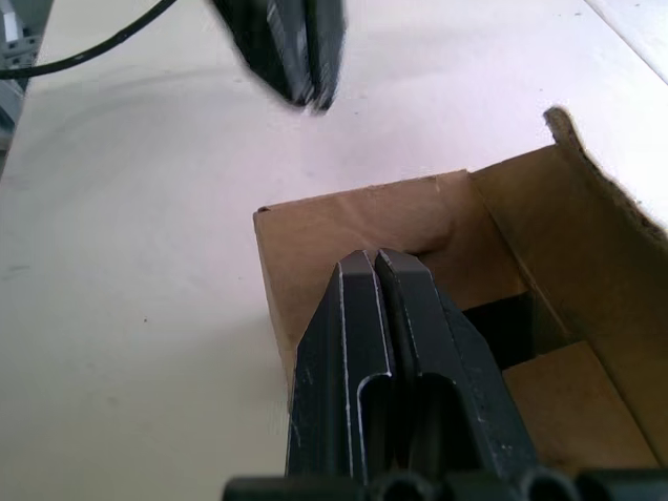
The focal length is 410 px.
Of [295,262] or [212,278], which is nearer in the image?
[295,262]

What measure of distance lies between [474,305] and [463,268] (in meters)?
0.010

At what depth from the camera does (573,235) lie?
92 mm

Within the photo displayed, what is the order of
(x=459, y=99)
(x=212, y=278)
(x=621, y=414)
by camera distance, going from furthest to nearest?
(x=459, y=99) > (x=212, y=278) > (x=621, y=414)

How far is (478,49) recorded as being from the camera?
23.8 cm

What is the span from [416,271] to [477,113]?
0.157m

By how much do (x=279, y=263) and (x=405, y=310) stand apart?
0.151ft

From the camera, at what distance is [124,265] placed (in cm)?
16.2

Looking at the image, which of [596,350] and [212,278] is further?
[212,278]

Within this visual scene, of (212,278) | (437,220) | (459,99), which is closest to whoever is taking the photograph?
(437,220)

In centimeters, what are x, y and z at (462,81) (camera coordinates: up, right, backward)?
(9.3, 7.1, -22.4)

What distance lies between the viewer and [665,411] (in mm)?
77

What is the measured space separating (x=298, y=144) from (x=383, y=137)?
0.042 meters

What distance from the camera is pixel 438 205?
0.381 ft

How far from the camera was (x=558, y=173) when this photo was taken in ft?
0.315

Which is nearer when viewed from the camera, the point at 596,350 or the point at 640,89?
the point at 596,350

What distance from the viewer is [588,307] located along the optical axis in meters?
0.090

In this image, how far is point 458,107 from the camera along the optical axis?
0.213 metres

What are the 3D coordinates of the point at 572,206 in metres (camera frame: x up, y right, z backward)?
(0.010, 0.055, -0.093)

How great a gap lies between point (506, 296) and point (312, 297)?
0.050 metres

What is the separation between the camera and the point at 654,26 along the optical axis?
0.255 meters

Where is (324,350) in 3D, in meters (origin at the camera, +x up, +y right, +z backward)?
(-0.015, -0.002, -0.064)
